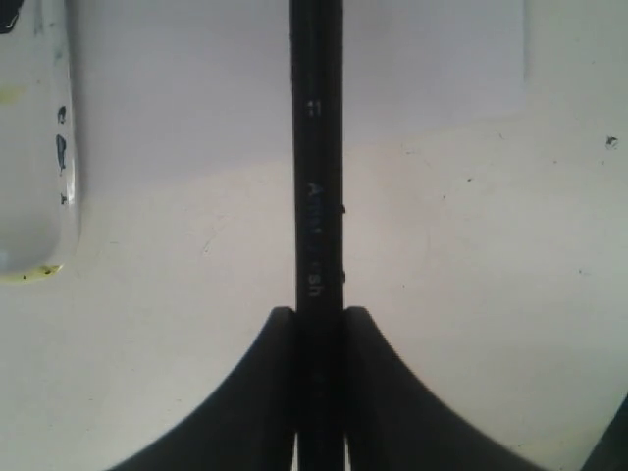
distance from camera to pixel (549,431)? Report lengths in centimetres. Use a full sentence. From the viewpoint of this photo, pixel (549,431) is 27.8 cm away.
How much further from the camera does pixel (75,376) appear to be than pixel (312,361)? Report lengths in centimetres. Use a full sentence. The distance from the camera to pixel (75,376) exceeds that to pixel (312,361) by 14.2 cm.
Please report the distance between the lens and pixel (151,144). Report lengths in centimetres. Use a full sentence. The distance between the lens and pixel (151,144) is 19.1 cm.
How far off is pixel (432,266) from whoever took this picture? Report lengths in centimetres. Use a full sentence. Looking through the camera, pixel (432,266) is about 22.3 cm away.
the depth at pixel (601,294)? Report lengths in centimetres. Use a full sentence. The z-distance from the camera to pixel (601,294) is 23.5 cm.
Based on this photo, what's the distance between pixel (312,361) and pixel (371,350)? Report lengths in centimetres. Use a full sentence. Pixel (312,361) and pixel (371,350) sit about 1.5 cm from each other.
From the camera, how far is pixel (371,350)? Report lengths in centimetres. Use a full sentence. The distance from the camera to pixel (371,350) is 9.3 cm.
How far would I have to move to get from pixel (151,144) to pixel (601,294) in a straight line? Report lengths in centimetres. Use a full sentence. The estimated distance from pixel (601,294) to pixel (151,144) is 21.8 cm.
